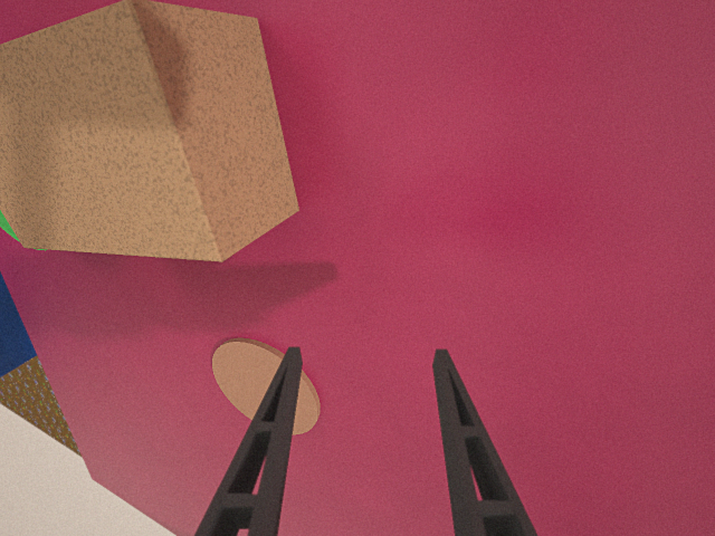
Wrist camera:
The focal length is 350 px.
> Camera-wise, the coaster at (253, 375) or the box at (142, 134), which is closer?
The box
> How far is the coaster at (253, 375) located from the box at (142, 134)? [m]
0.175m
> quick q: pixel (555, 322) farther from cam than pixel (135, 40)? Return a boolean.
True
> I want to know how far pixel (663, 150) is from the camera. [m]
0.107m
